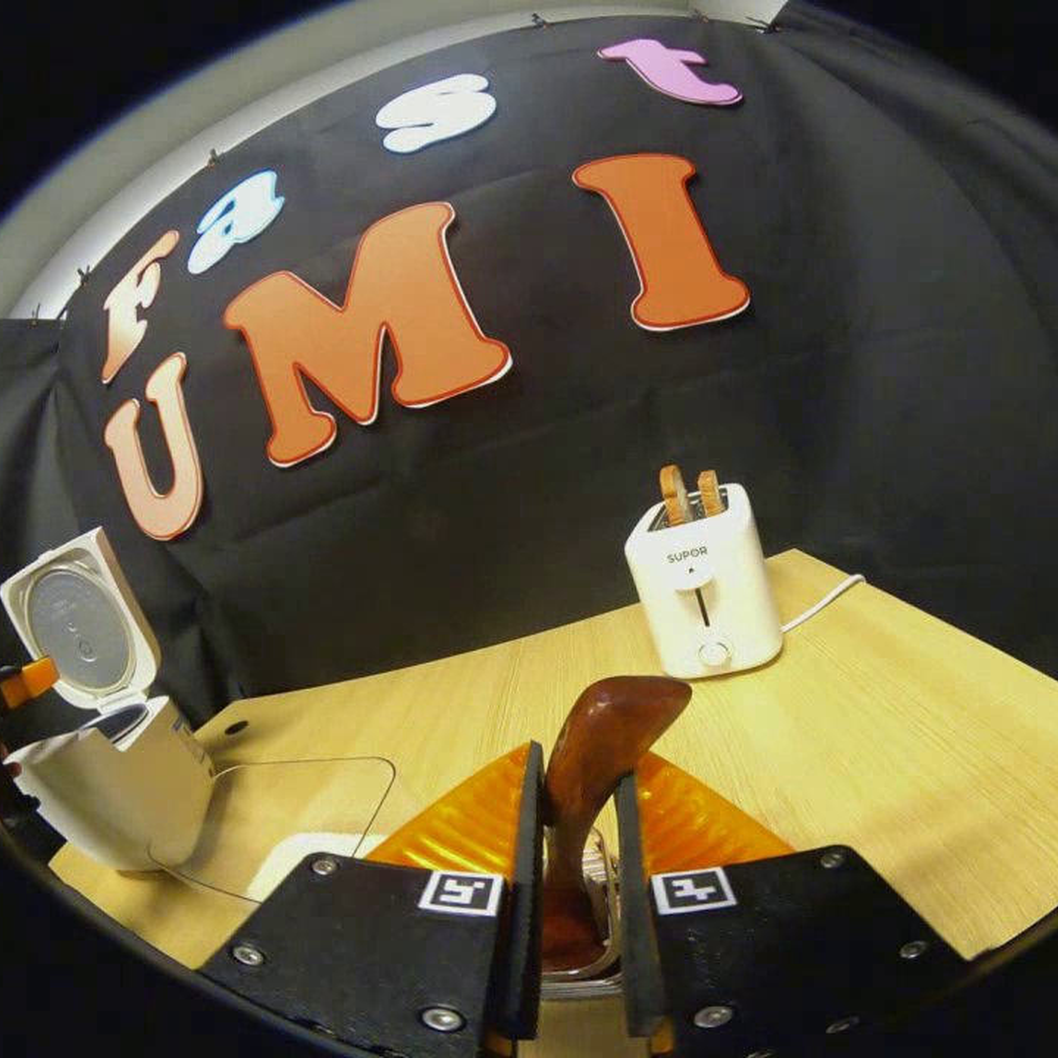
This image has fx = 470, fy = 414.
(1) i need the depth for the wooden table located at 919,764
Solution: roughly 23.7 cm
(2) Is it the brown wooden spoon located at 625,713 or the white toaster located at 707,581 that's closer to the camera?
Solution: the brown wooden spoon
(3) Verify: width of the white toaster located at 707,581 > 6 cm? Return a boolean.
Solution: true
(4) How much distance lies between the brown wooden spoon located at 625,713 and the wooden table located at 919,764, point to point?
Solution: roughly 31.2 cm
